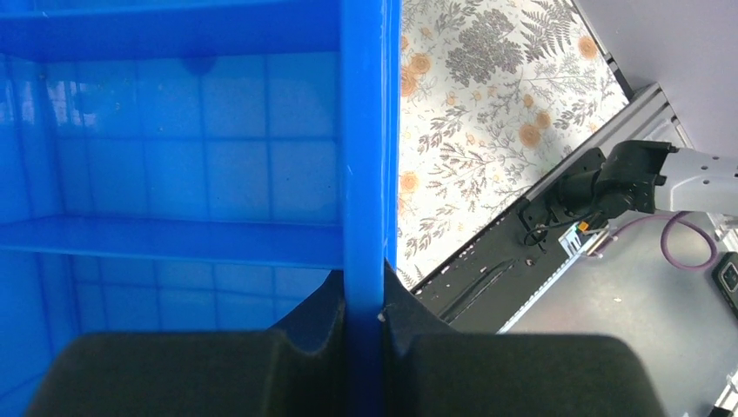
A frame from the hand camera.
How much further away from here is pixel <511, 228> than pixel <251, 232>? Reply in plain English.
Depth-wise, pixel <511, 228> exceeds pixel <251, 232> by 14.4 inches.

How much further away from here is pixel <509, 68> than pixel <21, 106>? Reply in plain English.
Depth-wise, pixel <509, 68> exceeds pixel <21, 106> by 15.1 inches.

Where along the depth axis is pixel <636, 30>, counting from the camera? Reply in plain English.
From the lens, pixel <636, 30> is about 26.1 inches away.

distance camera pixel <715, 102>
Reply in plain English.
The camera sees pixel <715, 102> at a depth of 25.1 inches.

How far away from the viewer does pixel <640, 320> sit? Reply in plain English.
In camera coordinates, pixel <640, 320> has a depth of 24.0 inches.

